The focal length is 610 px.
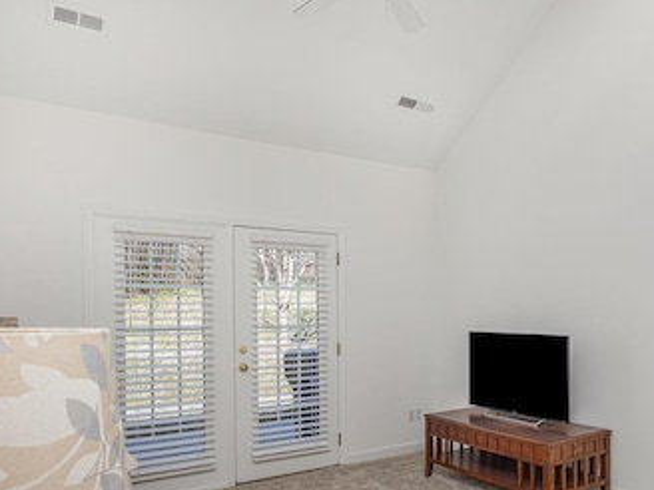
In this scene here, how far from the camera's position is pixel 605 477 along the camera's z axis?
12.0 feet

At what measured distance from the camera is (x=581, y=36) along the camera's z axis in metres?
4.20

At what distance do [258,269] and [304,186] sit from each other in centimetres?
80

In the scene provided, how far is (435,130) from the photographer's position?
5.29 meters

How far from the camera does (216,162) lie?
191 inches

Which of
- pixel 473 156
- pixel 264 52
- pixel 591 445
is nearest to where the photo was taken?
pixel 591 445

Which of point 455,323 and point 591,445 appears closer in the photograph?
point 591,445

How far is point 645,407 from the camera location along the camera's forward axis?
3.55 metres

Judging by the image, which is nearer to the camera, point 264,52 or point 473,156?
point 264,52

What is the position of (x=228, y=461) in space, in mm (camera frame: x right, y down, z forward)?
(-730, 1650, 4631)

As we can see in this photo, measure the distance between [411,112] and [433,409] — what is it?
8.77 feet

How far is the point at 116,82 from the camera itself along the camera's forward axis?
432cm

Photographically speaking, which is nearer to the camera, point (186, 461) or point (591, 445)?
point (591, 445)

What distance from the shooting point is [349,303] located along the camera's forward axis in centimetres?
522

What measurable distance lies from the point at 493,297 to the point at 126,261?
278 centimetres

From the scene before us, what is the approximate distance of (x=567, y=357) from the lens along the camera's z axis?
3.79 metres

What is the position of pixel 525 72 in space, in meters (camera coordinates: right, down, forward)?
(1.55, -1.33, 4.67)

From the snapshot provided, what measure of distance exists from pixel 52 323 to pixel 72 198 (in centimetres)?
84

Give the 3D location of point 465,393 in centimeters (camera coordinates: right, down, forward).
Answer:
(124, 133, 518)

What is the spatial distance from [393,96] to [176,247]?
6.56 ft

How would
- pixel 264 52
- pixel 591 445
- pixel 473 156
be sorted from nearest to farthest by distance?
1. pixel 591 445
2. pixel 264 52
3. pixel 473 156

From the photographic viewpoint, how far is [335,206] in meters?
5.27

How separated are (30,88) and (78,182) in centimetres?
61
